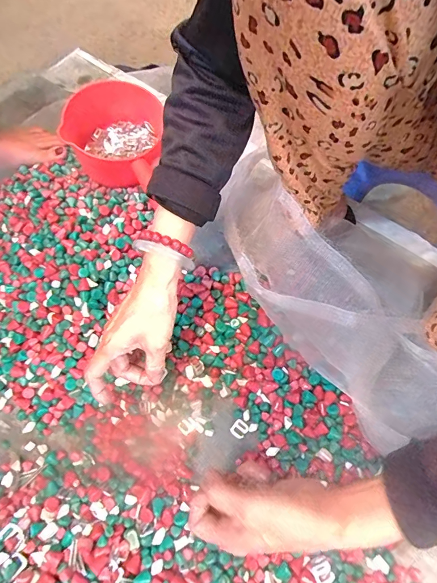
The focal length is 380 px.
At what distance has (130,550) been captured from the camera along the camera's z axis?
376mm

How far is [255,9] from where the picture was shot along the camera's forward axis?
0.199 m

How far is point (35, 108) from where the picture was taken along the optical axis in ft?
2.242

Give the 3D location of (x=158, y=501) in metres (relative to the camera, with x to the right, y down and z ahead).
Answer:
(-0.065, 0.226, 0.407)

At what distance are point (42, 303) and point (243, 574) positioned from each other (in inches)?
14.90

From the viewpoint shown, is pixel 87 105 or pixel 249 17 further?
pixel 87 105

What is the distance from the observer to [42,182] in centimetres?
57.6

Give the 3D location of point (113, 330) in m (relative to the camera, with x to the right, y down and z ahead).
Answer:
(-0.098, 0.037, 0.351)

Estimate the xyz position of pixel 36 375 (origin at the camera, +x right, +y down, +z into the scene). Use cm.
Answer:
(-22.6, 10.4, 46.7)

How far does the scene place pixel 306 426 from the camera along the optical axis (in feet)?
1.402

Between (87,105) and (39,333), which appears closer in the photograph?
(39,333)

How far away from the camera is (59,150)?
0.613m

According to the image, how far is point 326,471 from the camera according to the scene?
1.351 ft

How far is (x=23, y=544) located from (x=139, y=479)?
0.407 ft

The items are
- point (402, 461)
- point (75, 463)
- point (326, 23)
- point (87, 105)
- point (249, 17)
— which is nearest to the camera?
point (326, 23)

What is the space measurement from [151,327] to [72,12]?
1097mm

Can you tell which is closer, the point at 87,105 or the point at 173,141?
the point at 173,141

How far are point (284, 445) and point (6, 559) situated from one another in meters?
0.300

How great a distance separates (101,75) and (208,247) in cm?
46.9

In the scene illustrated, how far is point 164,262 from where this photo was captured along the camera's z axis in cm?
35.2

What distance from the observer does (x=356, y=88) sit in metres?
0.216

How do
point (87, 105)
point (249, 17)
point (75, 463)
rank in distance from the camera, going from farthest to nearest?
point (87, 105) → point (75, 463) → point (249, 17)

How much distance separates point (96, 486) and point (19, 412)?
13.6cm
